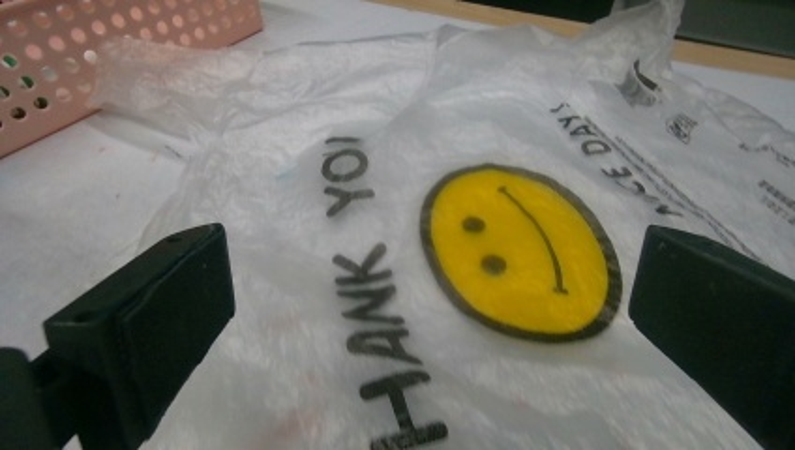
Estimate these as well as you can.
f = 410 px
[request] Ignore everything else; how wide is the yellow smiley near (520, 252)? Use centimetres.
[reply] 9.7
[request] What depth would a depth sensor at the camera report for the basket near (53, 30)? Use centimetres.
[reply] 27.0
[request] Camera distance of the yellow smiley near (520, 252)? Use centimetres.
[reply] 19.7
[request] Find the distance between the yellow smiley near (520, 252) and the basket near (53, 30). Use centimetres.
[reply] 33.0
